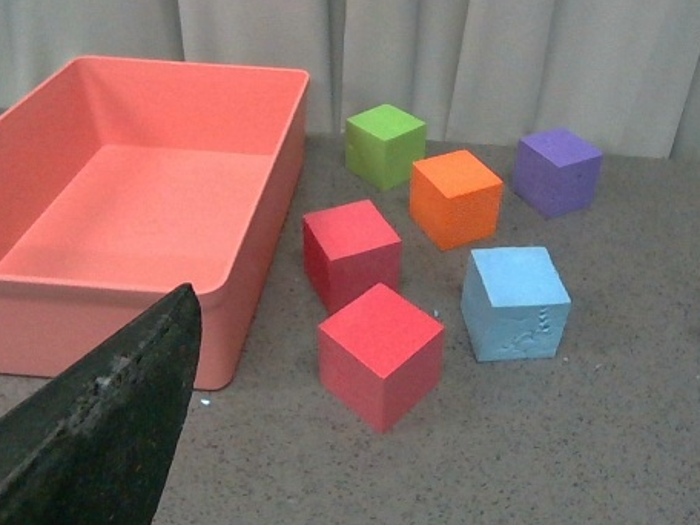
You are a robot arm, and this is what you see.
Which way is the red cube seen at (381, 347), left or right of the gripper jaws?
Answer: Left.
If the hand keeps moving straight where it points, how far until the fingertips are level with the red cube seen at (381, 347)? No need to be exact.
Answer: About 0.20 m.
